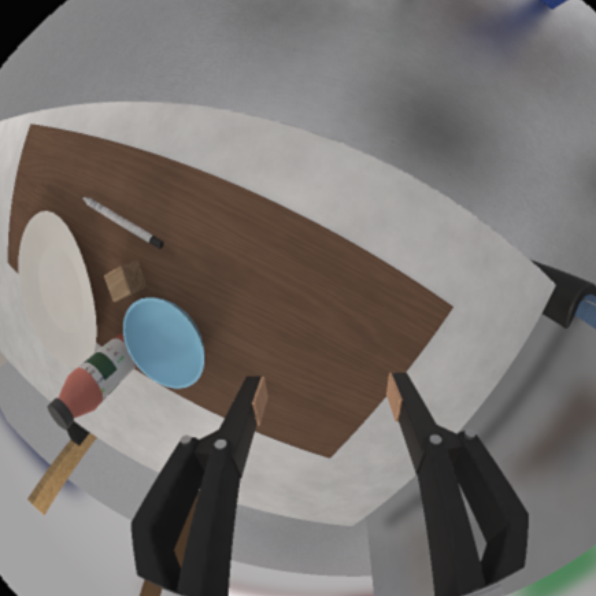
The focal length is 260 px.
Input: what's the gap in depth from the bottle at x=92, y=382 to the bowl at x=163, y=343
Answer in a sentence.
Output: In this image, the bowl at x=163, y=343 is behind the bottle at x=92, y=382 by roughly 73 mm.
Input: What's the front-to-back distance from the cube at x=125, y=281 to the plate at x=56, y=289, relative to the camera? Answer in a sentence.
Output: From the viewpoint, the plate at x=56, y=289 is farther than the cube at x=125, y=281 by approximately 46 mm.
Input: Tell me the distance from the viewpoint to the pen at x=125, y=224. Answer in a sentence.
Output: From where the picture was taken, the pen at x=125, y=224 is about 223 mm away.
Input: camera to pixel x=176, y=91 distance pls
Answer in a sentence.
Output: Measured from the camera, pixel x=176, y=91 is 724 mm away.
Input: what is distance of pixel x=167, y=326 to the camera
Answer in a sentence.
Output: From the lens, pixel x=167, y=326 is about 260 mm away.
